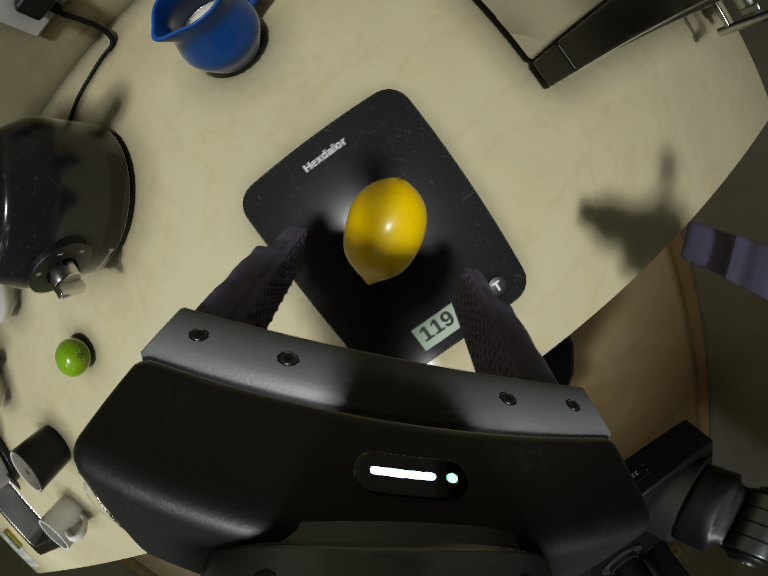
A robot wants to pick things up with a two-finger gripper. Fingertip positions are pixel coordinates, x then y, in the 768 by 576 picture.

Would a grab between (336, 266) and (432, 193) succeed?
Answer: Yes

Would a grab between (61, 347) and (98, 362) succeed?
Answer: Yes

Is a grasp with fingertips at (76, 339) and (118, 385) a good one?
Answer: No

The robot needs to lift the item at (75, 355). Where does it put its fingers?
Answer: [[67, 328], [91, 378]]

